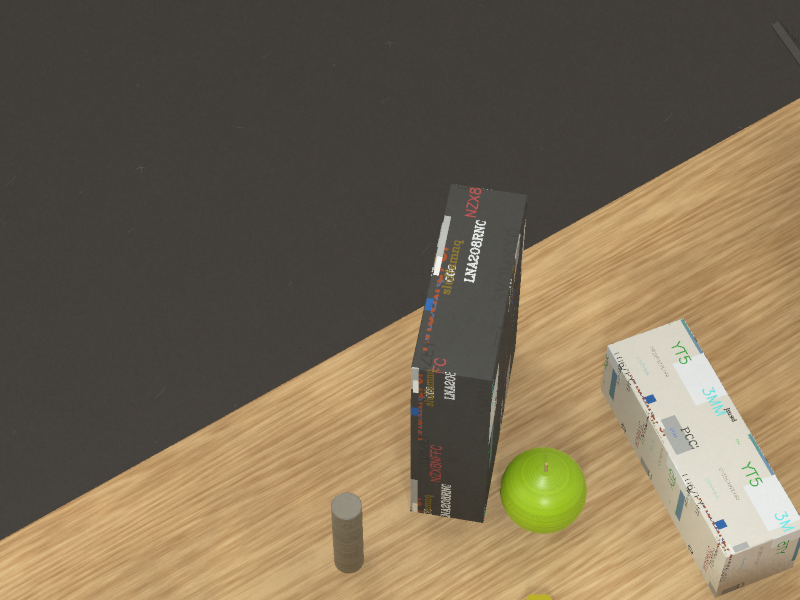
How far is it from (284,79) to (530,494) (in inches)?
51.77

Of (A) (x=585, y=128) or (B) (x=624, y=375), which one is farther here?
(A) (x=585, y=128)

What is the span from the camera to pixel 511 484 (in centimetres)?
157.9

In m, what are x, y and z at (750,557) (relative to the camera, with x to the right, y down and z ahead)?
(0.261, 0.192, 1.544)

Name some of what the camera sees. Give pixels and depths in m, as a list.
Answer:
- cylinder (347, 532): 1.537 m

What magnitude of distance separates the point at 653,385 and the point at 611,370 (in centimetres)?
4.6

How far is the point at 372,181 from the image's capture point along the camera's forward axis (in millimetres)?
2683

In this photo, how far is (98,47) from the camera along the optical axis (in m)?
2.813

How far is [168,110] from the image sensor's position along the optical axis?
2750mm

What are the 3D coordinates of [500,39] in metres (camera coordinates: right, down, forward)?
(0.137, -0.355, 2.820)

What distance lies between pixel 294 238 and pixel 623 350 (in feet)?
3.471

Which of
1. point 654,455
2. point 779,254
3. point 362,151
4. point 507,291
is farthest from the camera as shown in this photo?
point 362,151

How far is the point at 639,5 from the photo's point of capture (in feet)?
9.363

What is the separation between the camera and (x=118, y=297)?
2.581 meters

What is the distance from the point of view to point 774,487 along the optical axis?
1558mm

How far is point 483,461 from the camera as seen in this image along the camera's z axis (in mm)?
1538

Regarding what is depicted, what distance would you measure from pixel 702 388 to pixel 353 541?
29.7 cm

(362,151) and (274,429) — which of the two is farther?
(362,151)
